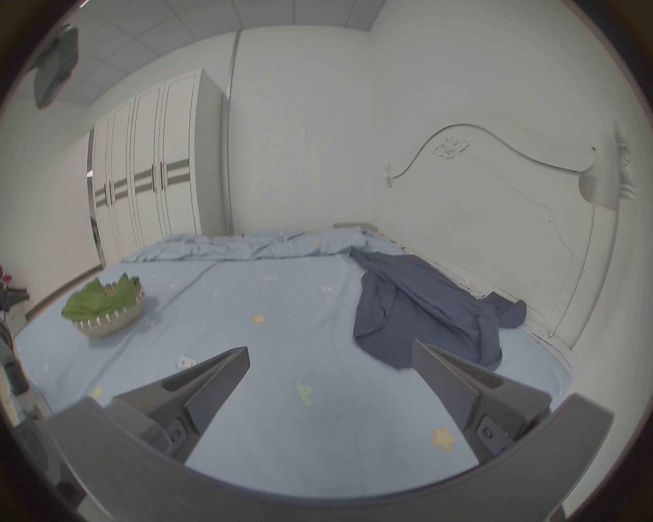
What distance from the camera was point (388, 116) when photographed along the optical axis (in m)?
1.132

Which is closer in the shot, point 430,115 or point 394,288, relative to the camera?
point 394,288

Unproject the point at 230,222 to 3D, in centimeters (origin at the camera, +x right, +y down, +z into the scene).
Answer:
(-105.0, -43.3, 177.1)

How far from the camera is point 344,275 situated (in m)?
0.677

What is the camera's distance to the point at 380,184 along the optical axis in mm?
1470

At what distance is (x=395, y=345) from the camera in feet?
1.088

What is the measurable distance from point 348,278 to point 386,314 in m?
0.241

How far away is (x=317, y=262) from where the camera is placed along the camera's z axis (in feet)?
2.650

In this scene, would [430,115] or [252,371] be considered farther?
[430,115]

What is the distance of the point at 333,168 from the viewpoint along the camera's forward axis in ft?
5.588

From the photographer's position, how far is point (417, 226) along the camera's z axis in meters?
0.940

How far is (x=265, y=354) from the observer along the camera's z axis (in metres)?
0.319

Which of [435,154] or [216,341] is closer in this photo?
[216,341]

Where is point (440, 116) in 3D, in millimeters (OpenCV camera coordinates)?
(554, -703, 601)

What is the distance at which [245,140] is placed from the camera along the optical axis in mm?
1501

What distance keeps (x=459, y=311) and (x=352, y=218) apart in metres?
1.624

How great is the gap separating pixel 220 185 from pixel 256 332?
5.988 feet

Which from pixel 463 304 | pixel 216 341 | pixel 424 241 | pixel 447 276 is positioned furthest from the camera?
pixel 424 241

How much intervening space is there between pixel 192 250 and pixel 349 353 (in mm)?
994

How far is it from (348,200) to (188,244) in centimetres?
152.6

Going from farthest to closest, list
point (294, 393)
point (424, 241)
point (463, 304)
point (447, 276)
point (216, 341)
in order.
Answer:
point (424, 241), point (447, 276), point (463, 304), point (216, 341), point (294, 393)

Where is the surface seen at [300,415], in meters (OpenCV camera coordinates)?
(-0.038, 0.227, 0.209)

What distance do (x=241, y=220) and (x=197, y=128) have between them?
1013 mm
